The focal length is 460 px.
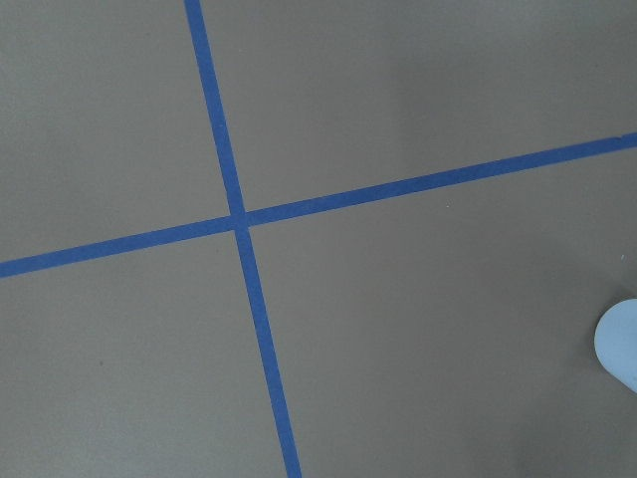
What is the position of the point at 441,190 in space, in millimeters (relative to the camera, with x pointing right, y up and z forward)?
(84, 34, 317)

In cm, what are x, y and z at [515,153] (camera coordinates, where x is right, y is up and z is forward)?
(13.5, 6.0, 31.8)

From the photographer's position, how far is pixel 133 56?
302mm

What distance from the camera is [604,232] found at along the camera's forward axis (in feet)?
1.06

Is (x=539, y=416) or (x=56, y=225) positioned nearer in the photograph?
(x=56, y=225)

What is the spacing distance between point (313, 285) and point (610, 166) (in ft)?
0.73

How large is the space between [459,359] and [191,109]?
0.25m

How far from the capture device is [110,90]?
0.993ft

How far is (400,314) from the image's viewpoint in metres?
0.32

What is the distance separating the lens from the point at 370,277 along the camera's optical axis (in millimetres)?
318

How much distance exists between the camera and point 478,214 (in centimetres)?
31.9

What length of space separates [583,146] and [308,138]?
19.1 centimetres

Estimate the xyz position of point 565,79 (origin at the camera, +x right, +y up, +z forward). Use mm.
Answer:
(170, 111, 317)

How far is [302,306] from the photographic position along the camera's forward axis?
0.32 meters

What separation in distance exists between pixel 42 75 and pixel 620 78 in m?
0.39

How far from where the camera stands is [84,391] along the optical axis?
0.32 metres

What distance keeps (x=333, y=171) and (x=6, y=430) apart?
0.28 metres

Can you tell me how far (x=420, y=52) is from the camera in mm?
311

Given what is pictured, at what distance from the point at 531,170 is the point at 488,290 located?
0.289 ft
